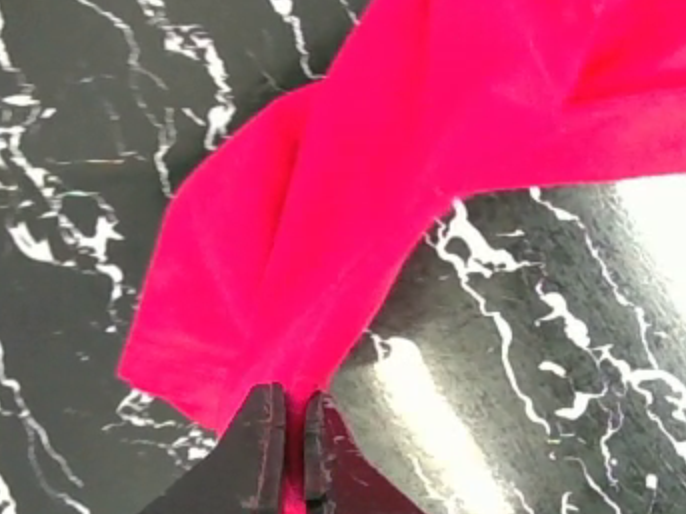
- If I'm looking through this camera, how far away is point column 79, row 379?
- 39.1 cm
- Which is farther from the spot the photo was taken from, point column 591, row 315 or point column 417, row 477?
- Point column 591, row 315
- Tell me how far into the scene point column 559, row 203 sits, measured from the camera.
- 34.1 cm
